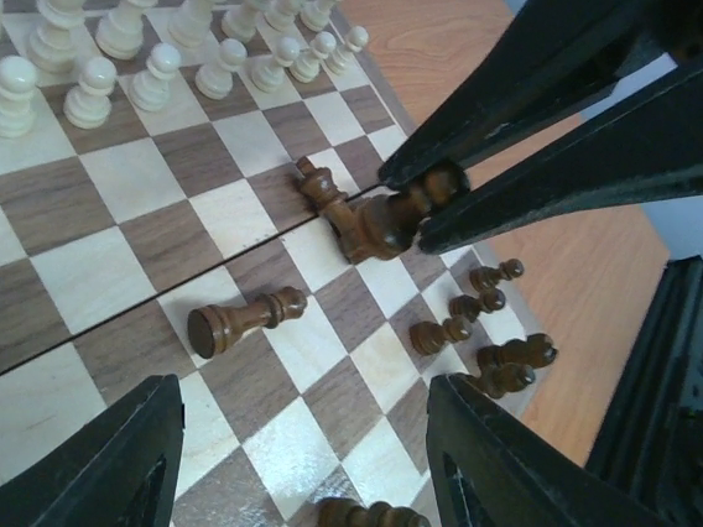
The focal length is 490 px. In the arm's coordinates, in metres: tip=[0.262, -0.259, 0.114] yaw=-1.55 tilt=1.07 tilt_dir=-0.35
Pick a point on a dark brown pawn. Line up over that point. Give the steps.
Dark brown pawn: at (217, 328)
Spot straight below the gripper: (167, 444)
Gap right in the image ≈ 0.005 m
Gap up in the image ≈ 0.034 m
Image right, in the arm's axes = (cos(yaw), sin(yaw)) = (cos(-1.55), sin(-1.55)) = (0.021, -1.000)
Image up, in the arm's axes = (-sin(yaw), cos(yaw)) = (1.000, 0.021)
Move = gap right * image right + gap up * image up = 0.005 * (0.021, -1.000) + 0.034 * (1.000, 0.021) = (0.034, -0.004) m
New position = tip + move = (0.262, -0.259) + (0.034, -0.004) = (0.296, -0.263) m
Length of the move = sqrt(0.034^2 + (-0.004)^2) = 0.034 m
Lined up already (within 0.02 m)? 0.034 >= 0.02, so no
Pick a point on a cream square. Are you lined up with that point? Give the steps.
Cream square: at (93, 278)
Spot straight below the gripper: (167, 444)
Gap right in the image ≈ -0.033 m
Gap up in the image ≈ 0.049 m
Image right, in the arm's axes = (cos(yaw), sin(yaw)) = (cos(-1.55), sin(-1.55)) = (0.021, -1.000)
Image up, in the arm's axes = (-sin(yaw), cos(yaw)) = (1.000, 0.021)
Move = gap right * image right + gap up * image up = -0.033 * (0.021, -1.000) + 0.049 * (1.000, 0.021) = (0.048, 0.034) m
New position = tip + move = (0.262, -0.259) + (0.048, 0.034) = (0.310, -0.225) m
Length of the move = sqrt(0.048^2 + 0.034^2) = 0.059 m
Lined up (within 0.02 m)? 0.059 >= 0.02, so no
